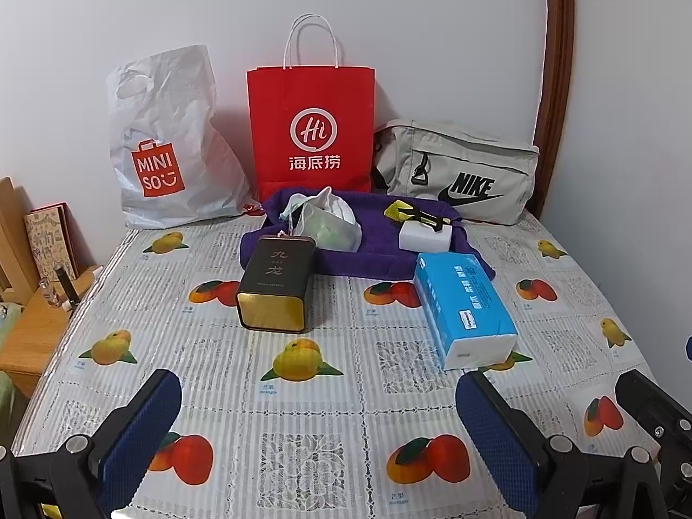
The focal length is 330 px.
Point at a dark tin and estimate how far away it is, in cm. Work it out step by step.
Pixel: (277, 284)
Edges: (241, 279), (307, 286)
Apparent size = √((307 - 241)² + (286 - 279)²) = 66 px
Real size ≈ 7.9 cm
Distance from the camera = focal length × real size / apparent size = 330 × 7.9 / 66 = 39.5 cm
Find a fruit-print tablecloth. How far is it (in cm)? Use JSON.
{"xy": [324, 390], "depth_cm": 33.9}
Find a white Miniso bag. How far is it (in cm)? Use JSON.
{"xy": [168, 146], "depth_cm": 47.0}
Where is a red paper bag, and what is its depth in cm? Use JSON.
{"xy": [311, 130], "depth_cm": 56.6}
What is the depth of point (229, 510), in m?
0.233
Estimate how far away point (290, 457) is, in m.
0.279
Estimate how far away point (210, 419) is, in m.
0.306
